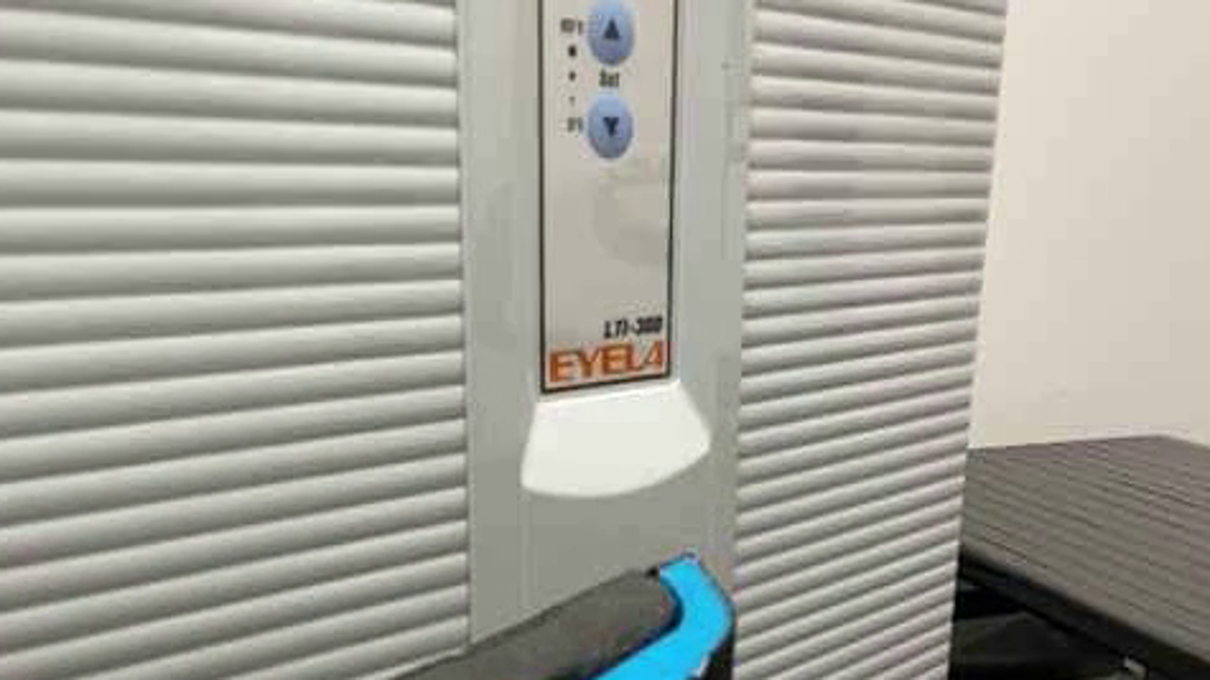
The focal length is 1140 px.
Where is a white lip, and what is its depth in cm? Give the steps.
Position in the image: (615, 446)
Edges: (605, 391), (620, 494)
Span in pixels = sqrt((620 - 605)**2 + (494 - 391)**2) = 104 px
Actual span ~ 2.3 cm
Depth = focal length * actual span / span in pixels = 1140 * 2.3 / 104 = 25.2 cm
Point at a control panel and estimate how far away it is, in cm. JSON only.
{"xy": [607, 187], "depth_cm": 23.8}
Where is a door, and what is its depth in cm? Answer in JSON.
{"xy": [108, 340], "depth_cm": 18.3}
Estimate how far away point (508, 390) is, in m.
0.231
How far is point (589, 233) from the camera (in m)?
0.237
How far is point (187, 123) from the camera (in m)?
0.185
